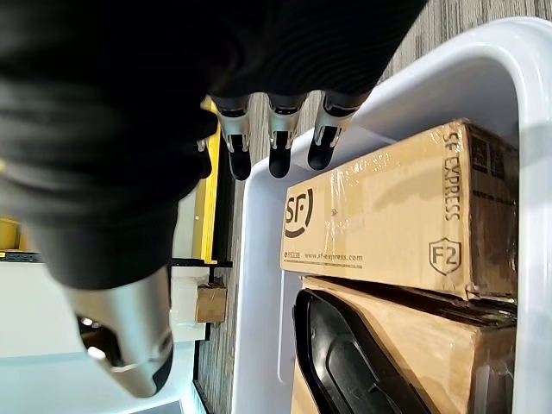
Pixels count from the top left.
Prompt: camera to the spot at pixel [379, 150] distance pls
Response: 288mm

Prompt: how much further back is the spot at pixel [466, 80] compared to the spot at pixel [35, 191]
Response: 144mm

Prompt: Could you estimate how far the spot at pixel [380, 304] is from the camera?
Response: 296mm

